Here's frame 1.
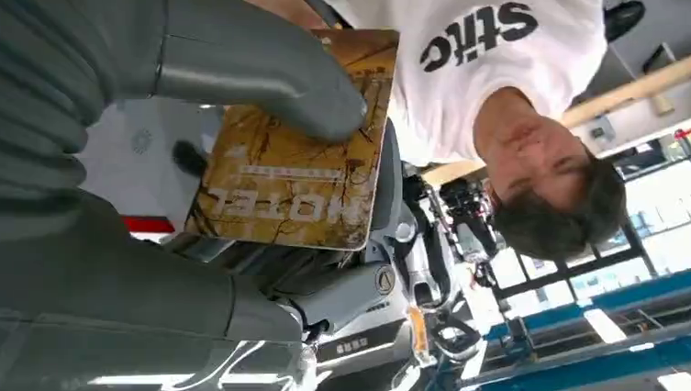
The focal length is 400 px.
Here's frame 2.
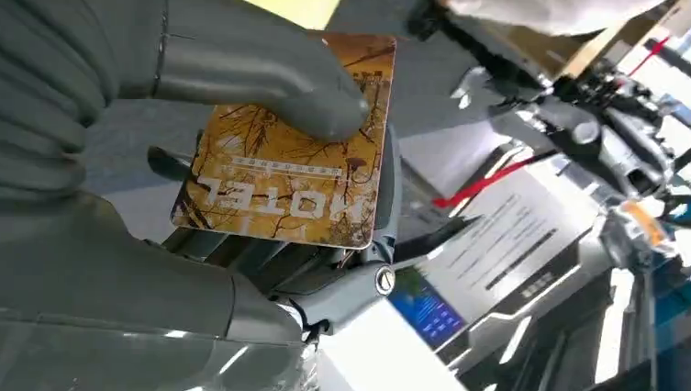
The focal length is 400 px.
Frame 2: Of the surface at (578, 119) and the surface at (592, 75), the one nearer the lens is the surface at (578, 119).
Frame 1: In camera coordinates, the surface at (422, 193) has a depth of 2.11 meters.
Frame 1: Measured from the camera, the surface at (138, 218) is 1.30 meters away.
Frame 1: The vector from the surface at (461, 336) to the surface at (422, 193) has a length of 0.74 meters.
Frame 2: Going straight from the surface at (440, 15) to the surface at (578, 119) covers 1.03 meters.
